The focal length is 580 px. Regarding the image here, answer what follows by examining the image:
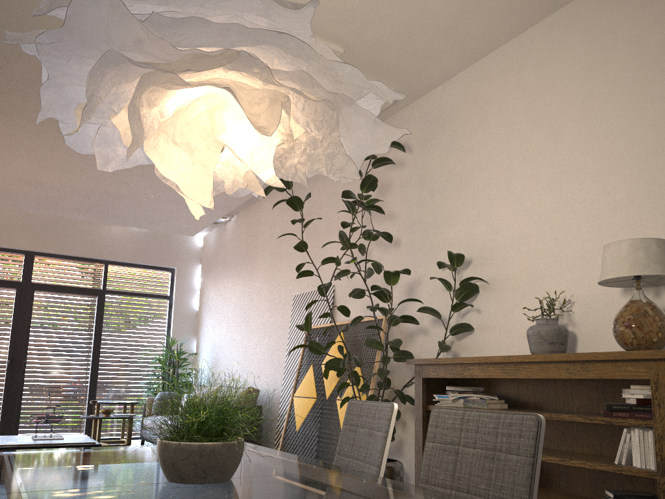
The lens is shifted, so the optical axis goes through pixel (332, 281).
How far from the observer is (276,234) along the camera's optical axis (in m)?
7.61

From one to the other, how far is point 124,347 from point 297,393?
465 cm

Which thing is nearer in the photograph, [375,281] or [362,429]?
[362,429]

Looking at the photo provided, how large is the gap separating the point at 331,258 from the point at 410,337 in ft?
3.19

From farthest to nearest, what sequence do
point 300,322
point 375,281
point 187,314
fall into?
point 187,314 > point 300,322 > point 375,281

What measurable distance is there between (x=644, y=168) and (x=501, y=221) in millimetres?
1084

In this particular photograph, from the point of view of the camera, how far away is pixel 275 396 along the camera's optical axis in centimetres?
711

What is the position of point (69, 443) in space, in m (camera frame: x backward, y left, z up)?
(-5.99, 2.74, -1.69)

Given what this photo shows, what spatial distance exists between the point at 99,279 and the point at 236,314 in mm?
2695

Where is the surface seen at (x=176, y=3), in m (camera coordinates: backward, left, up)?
(-1.32, 0.36, 0.63)

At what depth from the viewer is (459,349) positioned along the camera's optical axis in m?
4.43

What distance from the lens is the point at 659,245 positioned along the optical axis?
9.61 ft

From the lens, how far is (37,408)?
8.82 metres

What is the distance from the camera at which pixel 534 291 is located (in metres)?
3.87

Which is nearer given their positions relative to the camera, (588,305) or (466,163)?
(588,305)

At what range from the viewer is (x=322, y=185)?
262 inches

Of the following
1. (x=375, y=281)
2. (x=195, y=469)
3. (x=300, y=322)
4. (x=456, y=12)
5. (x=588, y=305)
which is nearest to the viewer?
(x=195, y=469)

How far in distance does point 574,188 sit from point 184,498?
3.22 m

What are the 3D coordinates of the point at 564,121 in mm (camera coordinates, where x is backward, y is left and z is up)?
(-3818, -1537, 1062)

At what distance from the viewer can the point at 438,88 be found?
500cm

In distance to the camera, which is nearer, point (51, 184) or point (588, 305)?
point (588, 305)

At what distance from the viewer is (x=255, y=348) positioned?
7807mm

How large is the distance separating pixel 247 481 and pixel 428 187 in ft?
12.5
